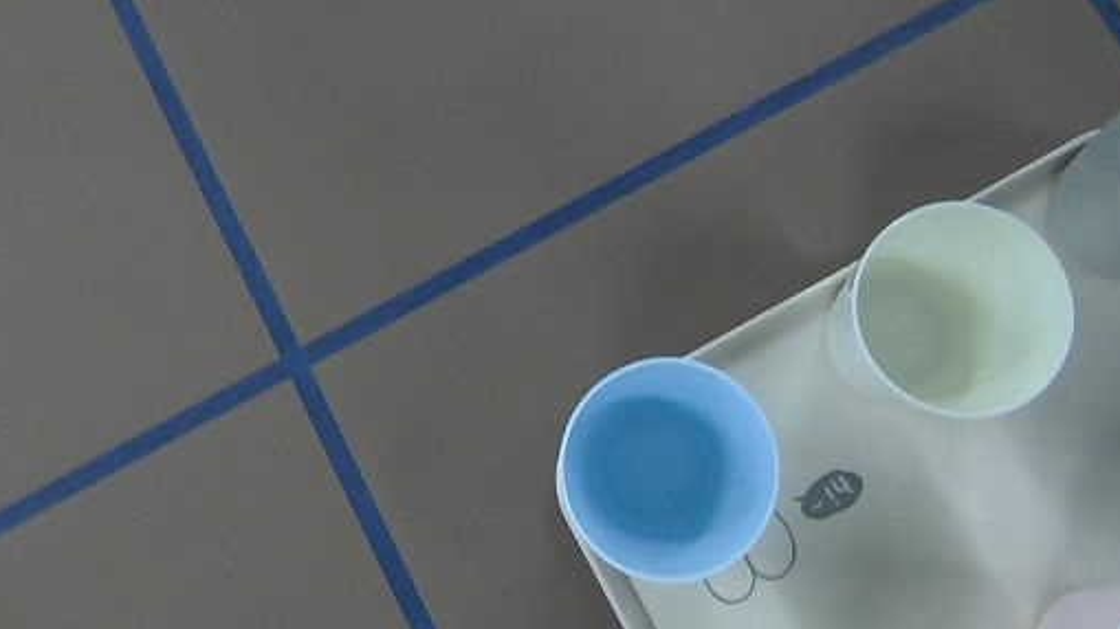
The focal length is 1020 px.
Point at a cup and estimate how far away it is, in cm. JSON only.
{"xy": [667, 454], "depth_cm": 44.0}
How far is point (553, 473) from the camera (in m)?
0.44
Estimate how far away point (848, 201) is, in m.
0.46
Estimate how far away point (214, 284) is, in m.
0.47
